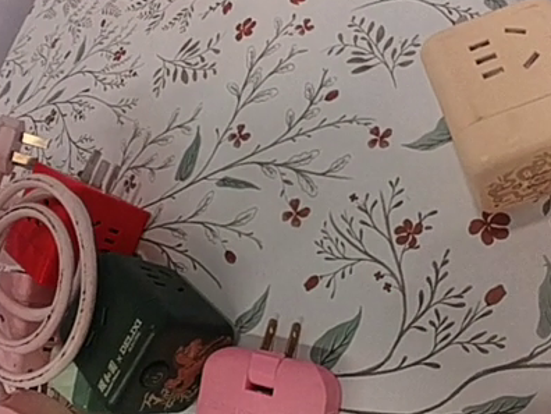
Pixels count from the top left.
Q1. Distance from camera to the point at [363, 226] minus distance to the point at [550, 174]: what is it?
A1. The extra depth of the point at [363, 226] over the point at [550, 174] is 6.3 cm.

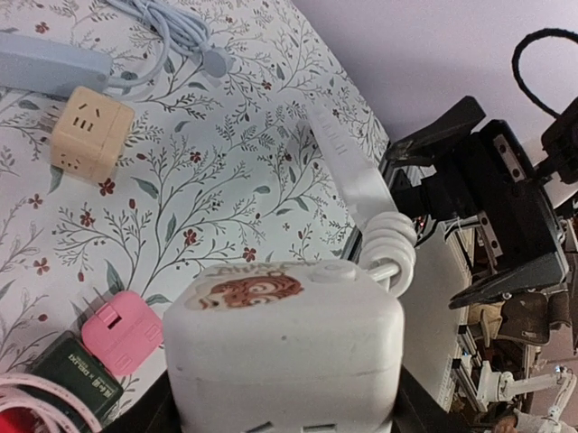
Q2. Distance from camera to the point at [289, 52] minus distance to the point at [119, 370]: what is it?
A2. The extra depth of the point at [289, 52] over the point at [119, 370] is 28.7 cm.

